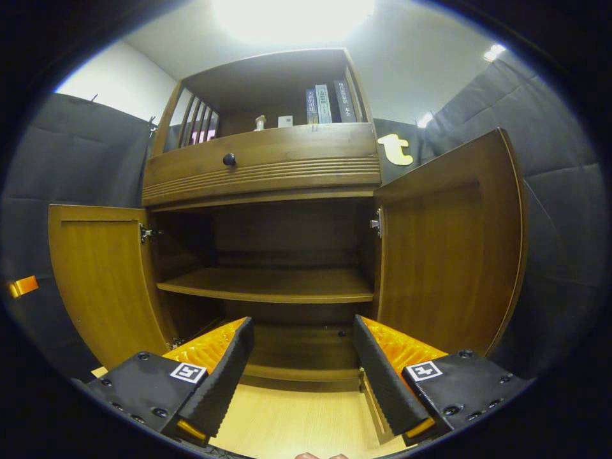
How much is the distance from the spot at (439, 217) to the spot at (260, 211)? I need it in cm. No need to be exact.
I'd say 65 centimeters.
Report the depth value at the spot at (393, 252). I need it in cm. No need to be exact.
Roughly 30 centimeters from the viewpoint.
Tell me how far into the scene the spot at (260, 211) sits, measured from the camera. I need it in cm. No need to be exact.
The spot at (260, 211) sits about 75 centimeters away.
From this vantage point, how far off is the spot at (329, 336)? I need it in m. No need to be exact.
I'd say 0.68 meters.
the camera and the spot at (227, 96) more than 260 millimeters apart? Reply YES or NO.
YES.
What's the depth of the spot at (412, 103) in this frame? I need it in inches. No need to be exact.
It's 43 inches away.
